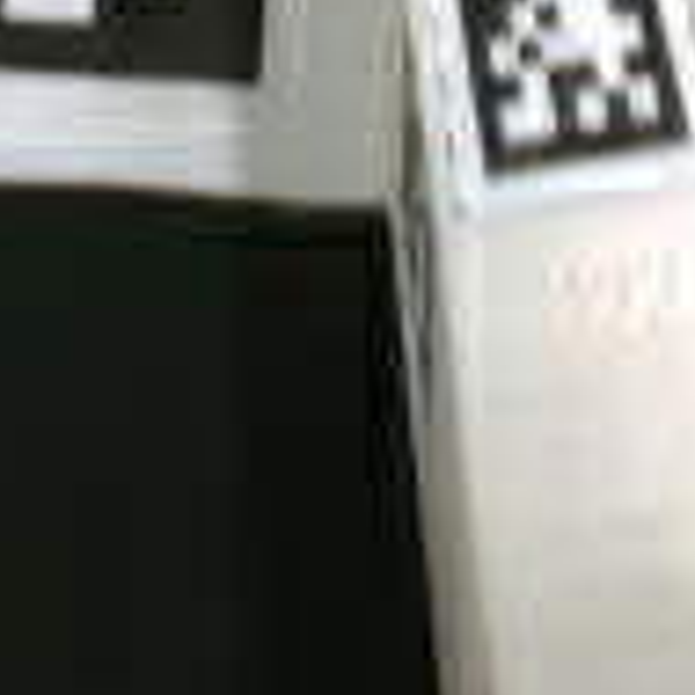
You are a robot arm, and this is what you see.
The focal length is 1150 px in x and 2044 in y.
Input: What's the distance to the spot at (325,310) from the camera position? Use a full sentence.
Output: From where the picture was taken, the spot at (325,310) is about 13.9 cm away.
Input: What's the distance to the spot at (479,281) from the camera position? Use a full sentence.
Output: From where the picture was taken, the spot at (479,281) is about 10.3 cm away.
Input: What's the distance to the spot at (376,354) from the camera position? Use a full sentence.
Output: From where the picture was taken, the spot at (376,354) is about 13.7 cm away.
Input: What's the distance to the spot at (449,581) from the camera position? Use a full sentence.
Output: From where the picture was taken, the spot at (449,581) is about 10.9 cm away.
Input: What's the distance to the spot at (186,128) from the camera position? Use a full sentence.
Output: From where the picture was taken, the spot at (186,128) is about 14.9 cm away.
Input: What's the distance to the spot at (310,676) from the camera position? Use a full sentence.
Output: From where the picture was taken, the spot at (310,676) is about 12.3 cm away.
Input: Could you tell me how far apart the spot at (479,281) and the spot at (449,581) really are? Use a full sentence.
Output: A string stretched from the spot at (479,281) to the spot at (449,581) would measure 1.7 cm.
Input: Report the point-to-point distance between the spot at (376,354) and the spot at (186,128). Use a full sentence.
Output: The straight-line distance between the spot at (376,354) and the spot at (186,128) is 3.2 cm.
